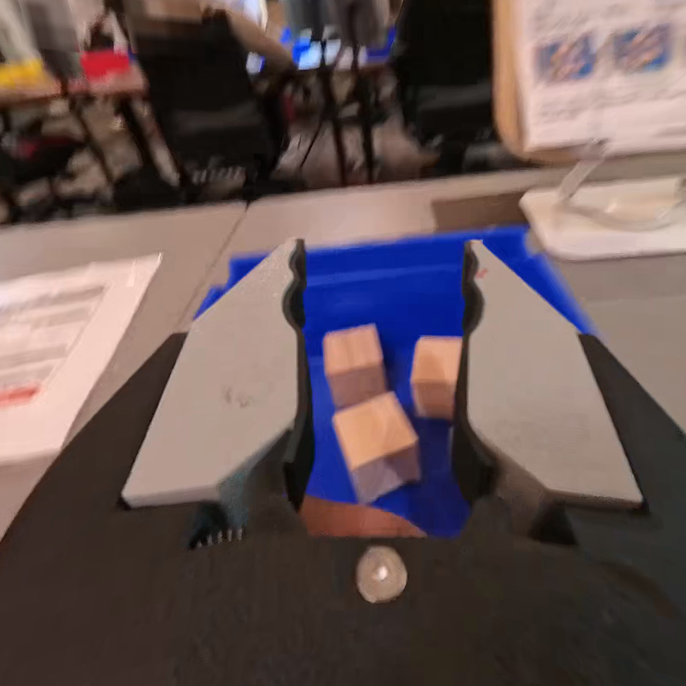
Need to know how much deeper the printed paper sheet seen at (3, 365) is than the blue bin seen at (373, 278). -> Depth difference is 14.0 centimeters.
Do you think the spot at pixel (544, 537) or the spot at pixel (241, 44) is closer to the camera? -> Closer: the spot at pixel (544, 537)
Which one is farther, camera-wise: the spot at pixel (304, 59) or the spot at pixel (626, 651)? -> The spot at pixel (304, 59) is the farther one.
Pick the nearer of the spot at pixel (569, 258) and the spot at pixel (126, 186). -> The spot at pixel (569, 258).
